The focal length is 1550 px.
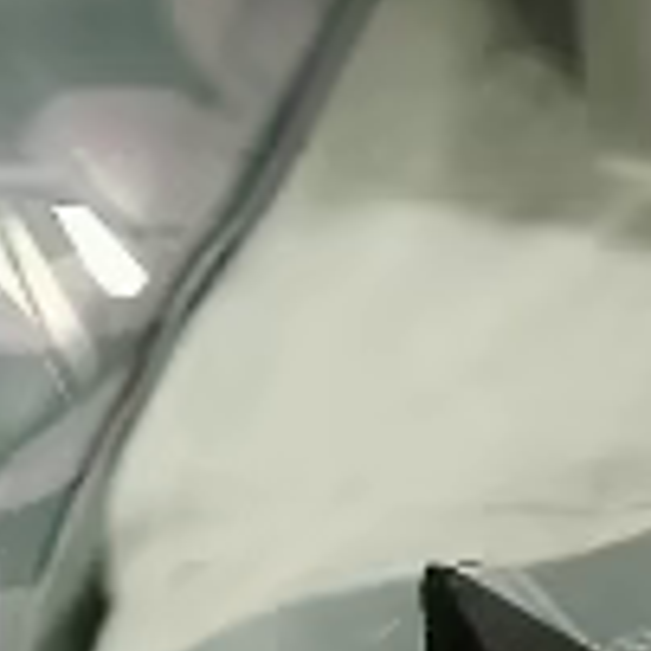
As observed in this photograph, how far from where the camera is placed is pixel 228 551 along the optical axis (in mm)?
212

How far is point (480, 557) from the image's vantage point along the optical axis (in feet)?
0.886

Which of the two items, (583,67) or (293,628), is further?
(293,628)

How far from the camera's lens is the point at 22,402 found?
16.8cm

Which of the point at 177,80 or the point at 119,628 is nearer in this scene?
the point at 177,80

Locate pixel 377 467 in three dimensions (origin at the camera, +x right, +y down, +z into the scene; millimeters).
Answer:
(7, 20, 222)

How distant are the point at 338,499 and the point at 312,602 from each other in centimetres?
3.0

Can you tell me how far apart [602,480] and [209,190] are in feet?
0.437

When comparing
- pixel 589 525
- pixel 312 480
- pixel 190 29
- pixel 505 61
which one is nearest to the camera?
pixel 190 29

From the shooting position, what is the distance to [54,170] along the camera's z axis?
149 millimetres

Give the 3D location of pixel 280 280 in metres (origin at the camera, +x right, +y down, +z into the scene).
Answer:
(-0.005, -0.005, 0.180)

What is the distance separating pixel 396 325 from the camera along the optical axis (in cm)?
20.1

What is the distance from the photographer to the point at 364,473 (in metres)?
0.221

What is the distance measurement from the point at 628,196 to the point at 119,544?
83 millimetres

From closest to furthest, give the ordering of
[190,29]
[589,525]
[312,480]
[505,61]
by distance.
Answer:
1. [190,29]
2. [505,61]
3. [312,480]
4. [589,525]

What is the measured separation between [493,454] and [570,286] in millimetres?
33

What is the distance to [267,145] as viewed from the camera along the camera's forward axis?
16.6 cm

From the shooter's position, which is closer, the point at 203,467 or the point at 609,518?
the point at 203,467

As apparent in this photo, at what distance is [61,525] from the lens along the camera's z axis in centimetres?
18.7

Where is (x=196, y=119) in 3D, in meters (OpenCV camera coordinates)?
(-0.013, -0.021, 0.157)

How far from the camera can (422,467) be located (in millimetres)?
231
